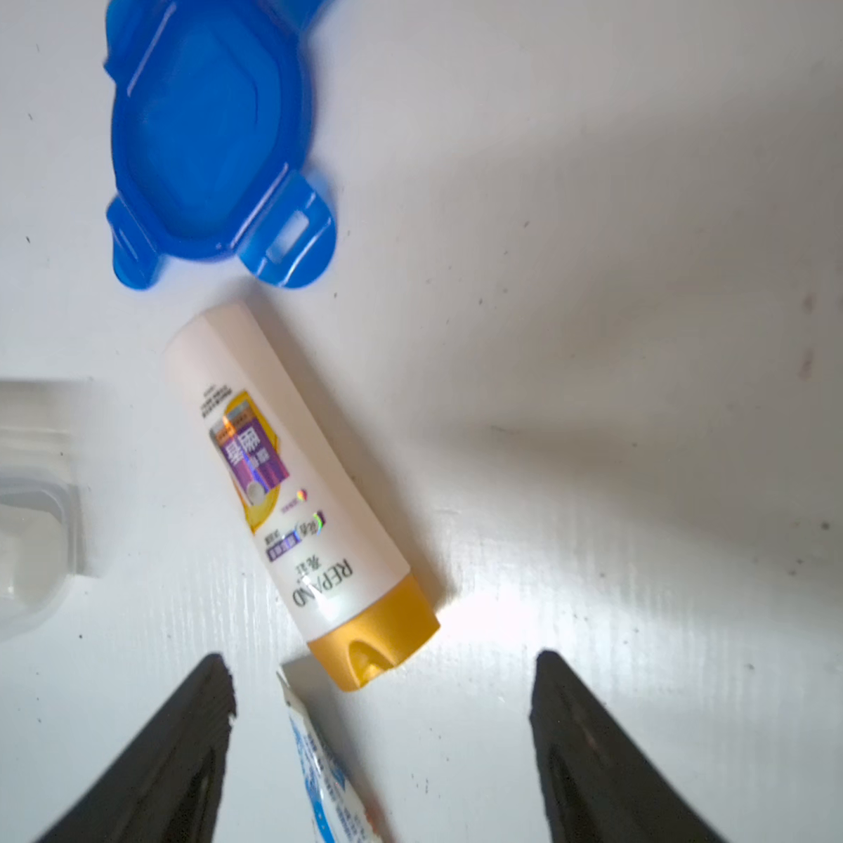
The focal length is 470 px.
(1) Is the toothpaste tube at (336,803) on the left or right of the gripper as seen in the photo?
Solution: Left.
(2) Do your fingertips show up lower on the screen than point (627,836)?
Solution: No.
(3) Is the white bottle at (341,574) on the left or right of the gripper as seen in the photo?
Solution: Left.
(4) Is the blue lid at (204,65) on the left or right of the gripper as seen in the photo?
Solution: Left.
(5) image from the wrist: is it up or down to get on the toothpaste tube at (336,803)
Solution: Down.
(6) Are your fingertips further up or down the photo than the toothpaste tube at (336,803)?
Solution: Up.
